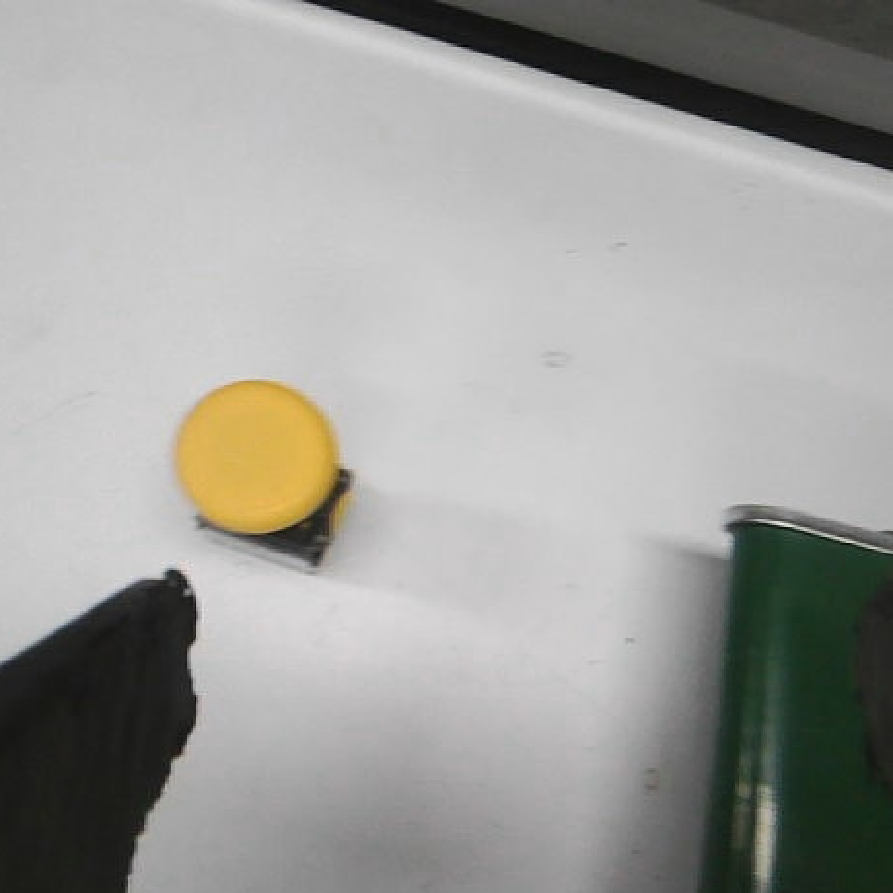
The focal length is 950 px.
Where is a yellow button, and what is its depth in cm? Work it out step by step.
Position in the image: (255, 446)
Edges: (179, 476), (333, 437)
Apparent span = √((333 − 179)² + (476 − 437)²) = 159 px
Real span ≈ 3.7 cm
Depth = focal length × real span ÷ apparent span = 950 × 3.7 ÷ 159 = 22.1 cm
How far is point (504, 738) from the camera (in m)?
0.29
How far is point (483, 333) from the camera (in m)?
0.33
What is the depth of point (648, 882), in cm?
28.4
